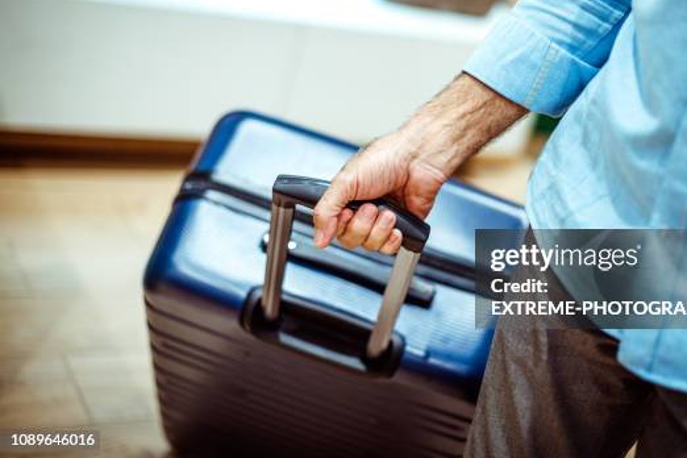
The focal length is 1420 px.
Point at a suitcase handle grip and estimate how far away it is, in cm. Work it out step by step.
Position in the image: (282, 237)
Edge pixels: (271, 215), (407, 292)
Size in the image = √((407 − 271)² + (292 − 215)²) = 156 px
Actual size ≈ 15.5 cm
Depth = focal length × actual size ÷ size in the image = 1420 × 15.5 ÷ 156 = 141.1 cm
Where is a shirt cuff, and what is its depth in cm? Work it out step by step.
Position in the image: (528, 67)
Edge pixels: (481, 45), (581, 91)
Size in the image = √((581 − 481)² + (91 − 45)²) = 110 px
Actual size ≈ 10.2 cm
Depth = focal length × actual size ÷ size in the image = 1420 × 10.2 ÷ 110 = 131.7 cm
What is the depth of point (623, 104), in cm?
118.1
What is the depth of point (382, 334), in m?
1.521
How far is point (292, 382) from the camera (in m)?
1.630
